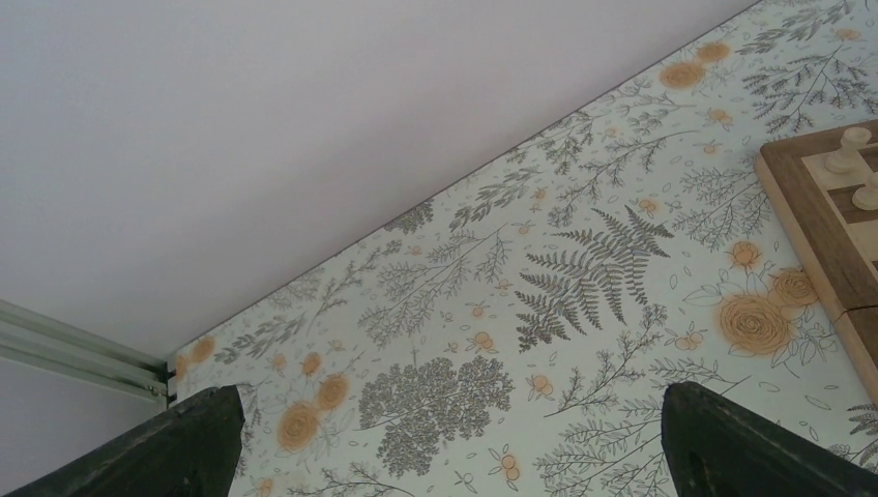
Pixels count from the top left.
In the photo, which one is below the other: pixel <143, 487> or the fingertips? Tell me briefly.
Pixel <143, 487> appears below the fingertips in the photo.
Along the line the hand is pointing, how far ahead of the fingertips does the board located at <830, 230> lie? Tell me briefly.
It's 20.7 cm.
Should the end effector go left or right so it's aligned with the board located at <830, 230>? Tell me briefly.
Hmm, right.
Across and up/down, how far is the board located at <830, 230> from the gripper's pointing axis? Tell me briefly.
You'd move 25.8 cm to the right and 4.4 cm down.
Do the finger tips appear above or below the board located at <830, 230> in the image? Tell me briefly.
The finger tips appear below the board located at <830, 230> in the image.
